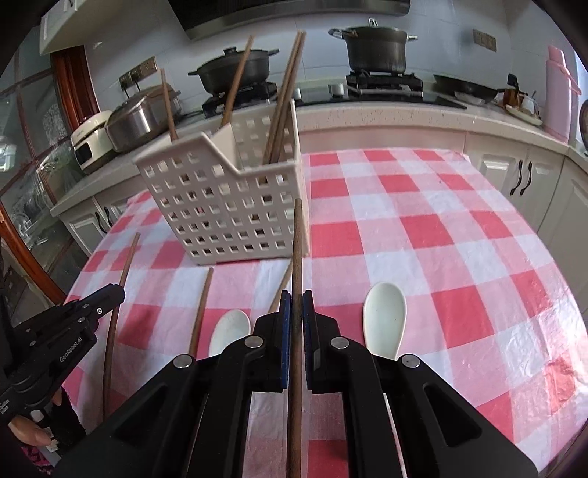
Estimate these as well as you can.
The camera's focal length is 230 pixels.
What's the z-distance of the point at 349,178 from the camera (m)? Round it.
around 0.36m
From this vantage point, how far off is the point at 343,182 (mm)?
around 348mm
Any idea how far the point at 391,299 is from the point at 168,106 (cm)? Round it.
around 32cm
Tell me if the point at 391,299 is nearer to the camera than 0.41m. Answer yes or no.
yes
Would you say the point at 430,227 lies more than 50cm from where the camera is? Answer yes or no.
no
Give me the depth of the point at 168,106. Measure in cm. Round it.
around 20cm
